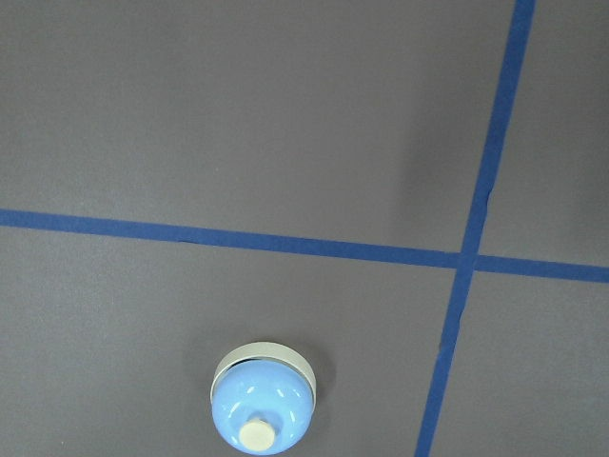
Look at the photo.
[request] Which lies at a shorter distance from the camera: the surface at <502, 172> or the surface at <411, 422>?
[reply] surface at <502, 172>
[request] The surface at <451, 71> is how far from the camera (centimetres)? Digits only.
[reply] 23.1
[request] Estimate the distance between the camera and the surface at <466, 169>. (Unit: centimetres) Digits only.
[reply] 24.7
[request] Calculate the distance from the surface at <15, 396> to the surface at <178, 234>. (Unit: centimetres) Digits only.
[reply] 17.0
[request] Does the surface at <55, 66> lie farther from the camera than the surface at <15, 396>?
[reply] No
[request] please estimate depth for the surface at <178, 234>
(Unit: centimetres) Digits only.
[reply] 26.2
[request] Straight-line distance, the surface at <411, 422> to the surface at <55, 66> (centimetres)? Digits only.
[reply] 30.7
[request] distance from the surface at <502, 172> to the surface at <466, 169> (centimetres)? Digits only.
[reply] 2.0
